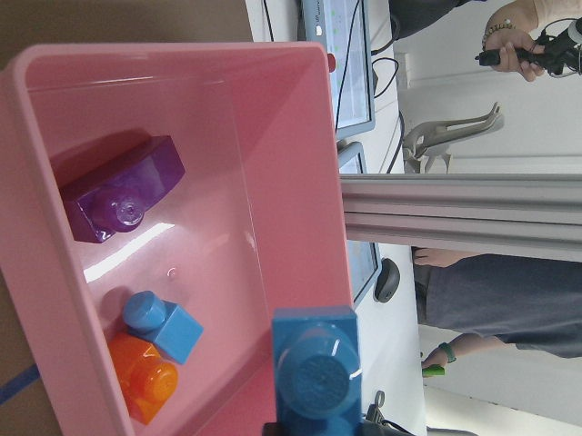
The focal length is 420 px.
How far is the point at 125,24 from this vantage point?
301 millimetres

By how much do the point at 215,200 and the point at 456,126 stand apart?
1611mm

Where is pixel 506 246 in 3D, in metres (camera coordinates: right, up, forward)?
(0.174, -0.021, 0.343)

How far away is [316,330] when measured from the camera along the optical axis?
0.462 ft

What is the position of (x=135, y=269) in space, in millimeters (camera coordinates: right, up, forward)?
(-117, -37, 317)

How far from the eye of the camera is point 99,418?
214 mm

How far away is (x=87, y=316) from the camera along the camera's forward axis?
0.595ft

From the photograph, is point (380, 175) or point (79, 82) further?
point (380, 175)

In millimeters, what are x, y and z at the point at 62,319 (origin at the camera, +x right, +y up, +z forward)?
(-109, -47, 201)

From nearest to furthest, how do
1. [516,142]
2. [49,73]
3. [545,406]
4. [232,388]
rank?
[49,73], [232,388], [545,406], [516,142]

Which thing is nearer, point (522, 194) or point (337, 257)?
point (522, 194)

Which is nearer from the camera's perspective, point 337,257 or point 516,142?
point 337,257

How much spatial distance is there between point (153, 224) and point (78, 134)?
0.086 m

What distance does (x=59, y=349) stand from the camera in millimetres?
218

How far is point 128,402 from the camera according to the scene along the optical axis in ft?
0.938

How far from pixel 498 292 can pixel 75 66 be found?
121.0 centimetres

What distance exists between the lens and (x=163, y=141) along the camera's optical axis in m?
0.301

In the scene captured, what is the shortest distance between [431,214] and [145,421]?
27.5cm

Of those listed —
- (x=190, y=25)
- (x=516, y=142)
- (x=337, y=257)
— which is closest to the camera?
(x=190, y=25)

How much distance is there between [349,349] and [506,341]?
1.352 metres

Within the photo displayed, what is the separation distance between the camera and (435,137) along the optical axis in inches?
68.74

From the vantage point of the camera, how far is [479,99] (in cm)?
207.3

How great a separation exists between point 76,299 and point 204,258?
0.195m
